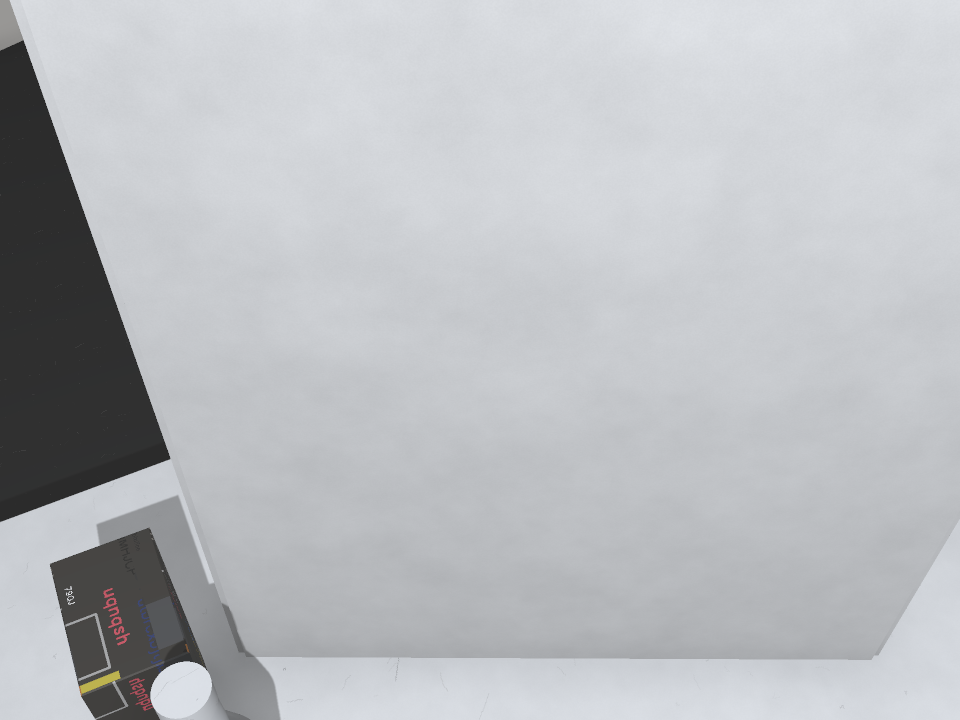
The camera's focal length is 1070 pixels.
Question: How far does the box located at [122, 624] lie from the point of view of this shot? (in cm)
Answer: about 61.3 centimeters

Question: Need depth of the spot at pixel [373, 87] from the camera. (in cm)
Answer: about 42.9 centimeters

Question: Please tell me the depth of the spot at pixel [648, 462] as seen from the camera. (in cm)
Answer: about 61.3 centimeters

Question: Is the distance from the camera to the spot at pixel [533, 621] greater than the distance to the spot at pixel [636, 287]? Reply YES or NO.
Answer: YES

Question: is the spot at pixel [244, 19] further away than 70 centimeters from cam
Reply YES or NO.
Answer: NO

